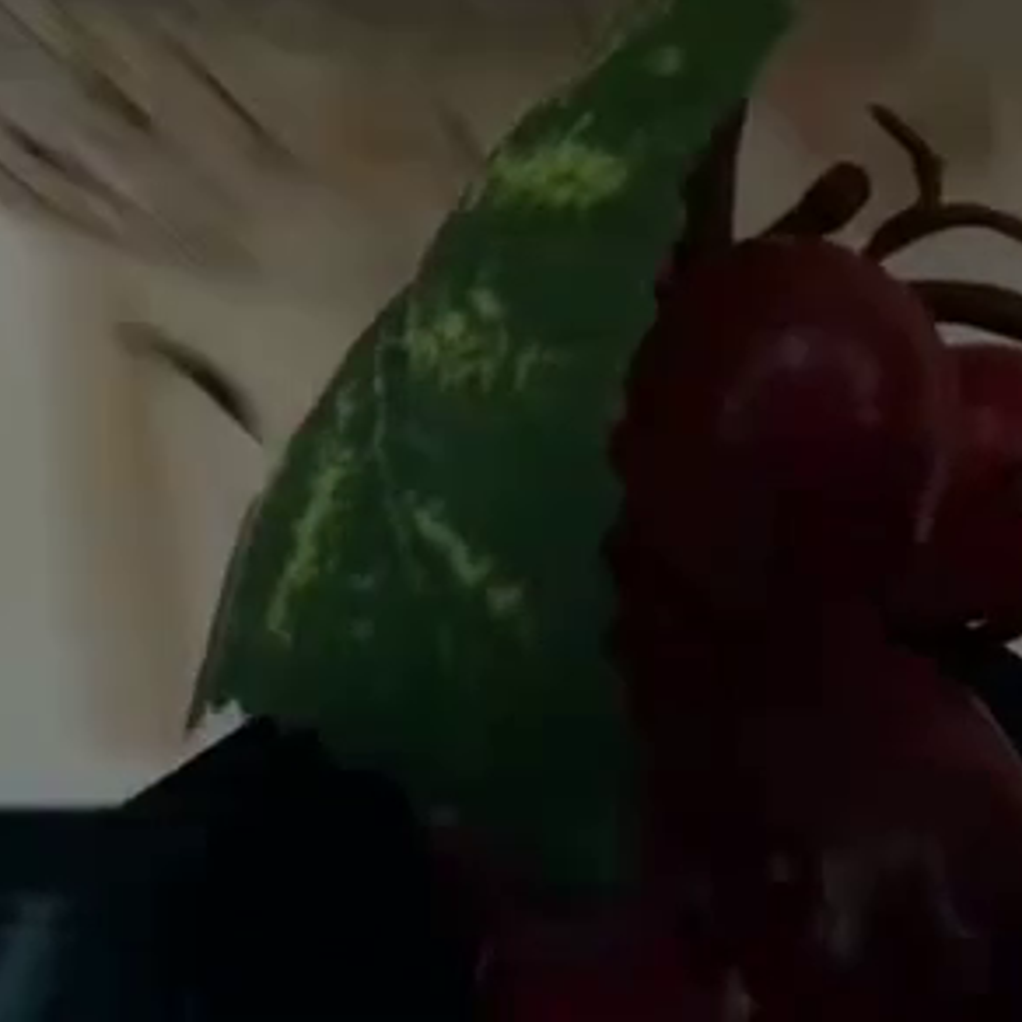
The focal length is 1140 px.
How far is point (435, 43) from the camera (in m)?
0.18
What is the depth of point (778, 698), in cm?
7.1
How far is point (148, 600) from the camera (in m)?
0.22
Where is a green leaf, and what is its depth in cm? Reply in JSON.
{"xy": [414, 617], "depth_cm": 6.7}
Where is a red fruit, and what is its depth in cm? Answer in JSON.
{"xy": [789, 428], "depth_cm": 7.6}
